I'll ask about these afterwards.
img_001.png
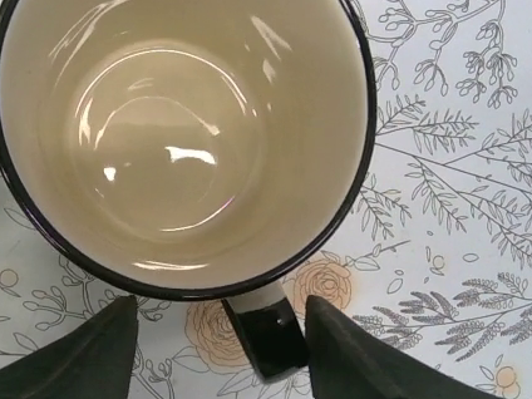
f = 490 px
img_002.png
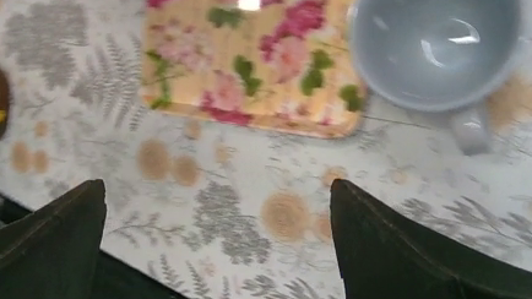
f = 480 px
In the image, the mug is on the right.
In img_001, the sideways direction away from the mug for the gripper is right.
